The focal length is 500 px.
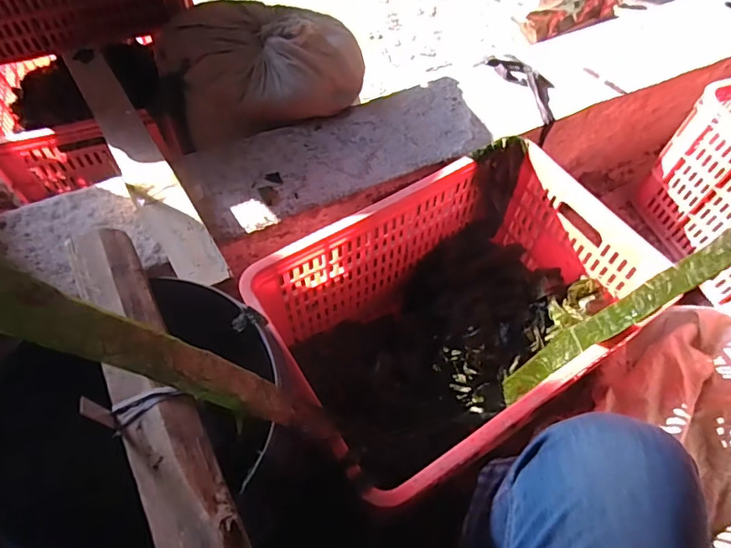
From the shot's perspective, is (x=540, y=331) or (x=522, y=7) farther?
(x=522, y=7)

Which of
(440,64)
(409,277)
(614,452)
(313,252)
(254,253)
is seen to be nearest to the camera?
(614,452)

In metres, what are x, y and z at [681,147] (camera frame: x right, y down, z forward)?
(0.574, -0.230, 0.908)

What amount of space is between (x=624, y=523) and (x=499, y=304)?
1.526 ft

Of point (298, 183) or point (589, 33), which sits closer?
point (298, 183)

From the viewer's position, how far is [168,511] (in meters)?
0.398

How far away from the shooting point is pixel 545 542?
1.282ft

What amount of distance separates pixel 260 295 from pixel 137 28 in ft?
2.171

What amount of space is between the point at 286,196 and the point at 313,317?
0.198m

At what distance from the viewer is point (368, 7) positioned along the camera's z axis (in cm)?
148.3

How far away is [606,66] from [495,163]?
0.656m

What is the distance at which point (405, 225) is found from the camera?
30.10 inches

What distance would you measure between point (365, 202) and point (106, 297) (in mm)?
435

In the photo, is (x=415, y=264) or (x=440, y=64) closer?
(x=415, y=264)

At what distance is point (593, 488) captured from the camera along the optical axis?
37.9 centimetres

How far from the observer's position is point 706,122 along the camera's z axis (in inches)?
33.52

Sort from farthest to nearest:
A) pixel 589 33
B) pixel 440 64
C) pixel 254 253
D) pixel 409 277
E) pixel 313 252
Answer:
1. pixel 440 64
2. pixel 589 33
3. pixel 409 277
4. pixel 254 253
5. pixel 313 252

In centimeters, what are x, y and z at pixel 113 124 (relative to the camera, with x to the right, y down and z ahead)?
(-39.9, -23.7, 79.2)

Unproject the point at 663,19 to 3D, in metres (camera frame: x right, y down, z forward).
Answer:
(0.692, -0.591, 1.162)

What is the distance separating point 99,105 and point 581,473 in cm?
84.8

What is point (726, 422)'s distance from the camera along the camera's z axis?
0.749m

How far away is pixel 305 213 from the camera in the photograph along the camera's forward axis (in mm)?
779

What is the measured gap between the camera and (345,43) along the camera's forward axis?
0.896m
